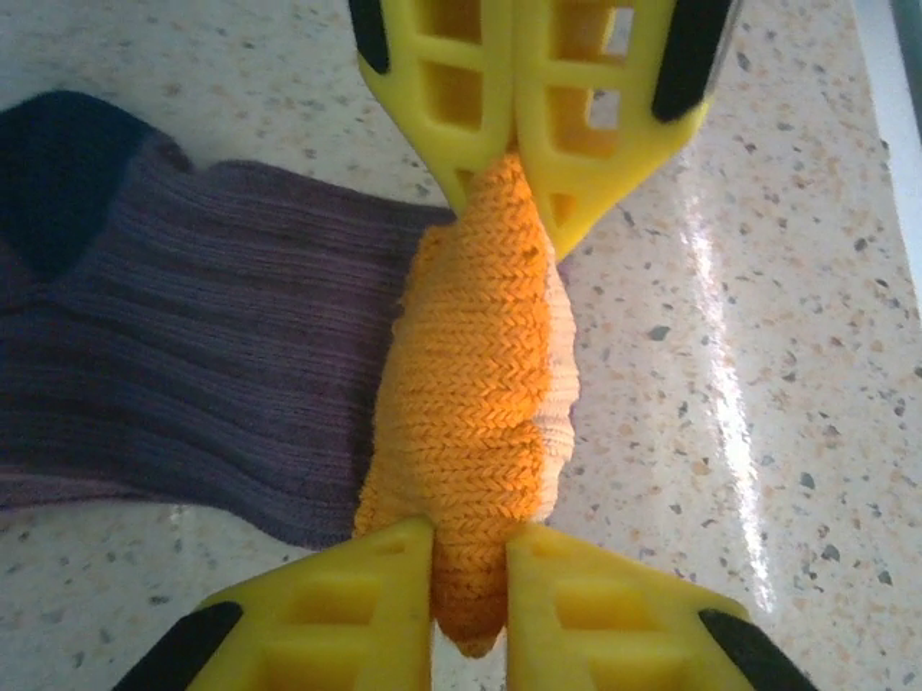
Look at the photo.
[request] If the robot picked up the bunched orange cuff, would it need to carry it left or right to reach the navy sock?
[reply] left
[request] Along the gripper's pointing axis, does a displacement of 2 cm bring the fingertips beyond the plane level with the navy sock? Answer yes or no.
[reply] No.
